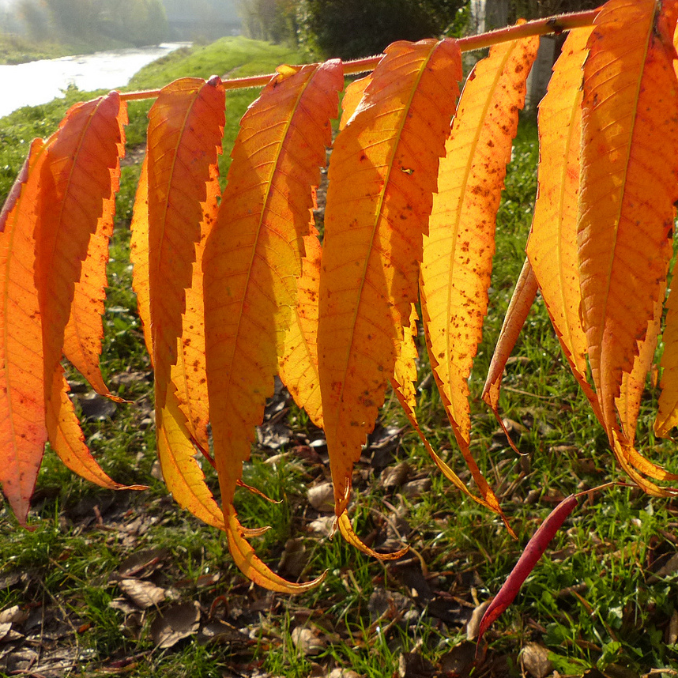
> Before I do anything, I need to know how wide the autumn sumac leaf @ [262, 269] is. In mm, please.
22
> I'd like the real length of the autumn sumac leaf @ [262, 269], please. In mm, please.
110
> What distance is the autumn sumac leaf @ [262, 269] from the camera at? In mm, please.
174
